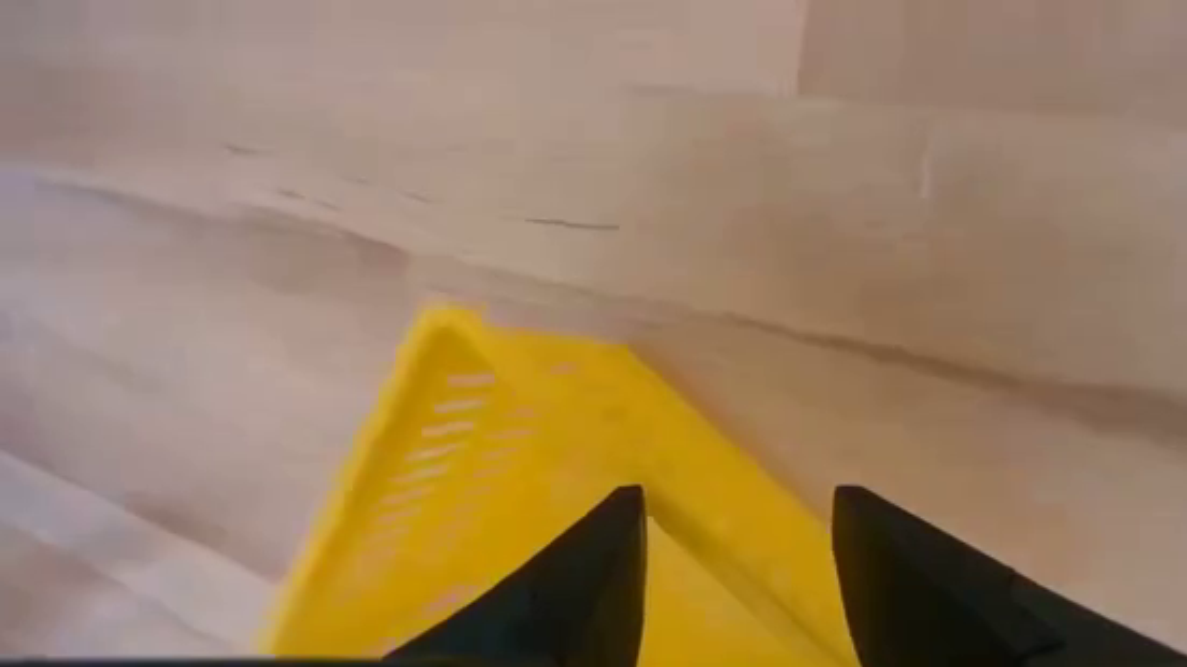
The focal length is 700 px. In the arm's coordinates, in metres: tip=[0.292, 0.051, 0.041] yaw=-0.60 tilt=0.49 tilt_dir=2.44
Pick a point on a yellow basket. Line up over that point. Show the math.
Yellow basket: at (489, 433)
Spot straight below the gripper: (841, 412)
Offset right in the image ≈ -0.095 m
Offset up in the image ≈ -0.020 m
Image right, in the arm's axes = (cos(yaw), sin(yaw)) = (cos(-0.60), sin(-0.60)) = (0.825, -0.565)
Image up, in the arm's axes = (-sin(yaw), cos(yaw)) = (0.565, 0.825)
Move = offset right × image right + offset up × image up = -0.095 × (0.825, -0.565) + (-0.020) × (0.565, 0.825) = (-0.090, 0.037) m
Target = tip + move = (0.292, 0.051) + (-0.090, 0.037) = (0.202, 0.088) m
Distance to move = √((-0.090)² + 0.037²) = 0.097 m
Lined up to begin with (within 0.02 m)? 0.097 ≥ 0.02, so no
